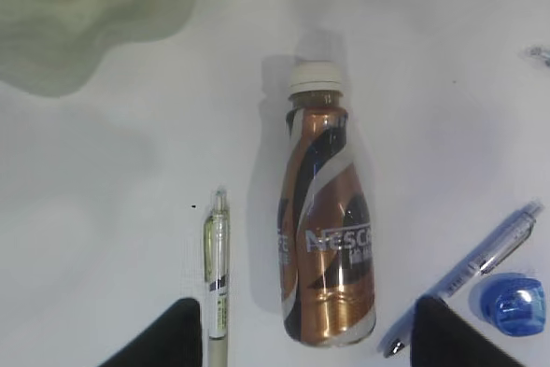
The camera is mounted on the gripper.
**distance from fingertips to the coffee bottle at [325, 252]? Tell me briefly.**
The coffee bottle sits 13.4 cm from the gripper's fingertips.

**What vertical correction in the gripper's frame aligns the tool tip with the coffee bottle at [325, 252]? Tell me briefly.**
The gripper should go 4.1 cm down.

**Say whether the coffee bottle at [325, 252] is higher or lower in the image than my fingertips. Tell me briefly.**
The coffee bottle at [325, 252] is higher in the image.

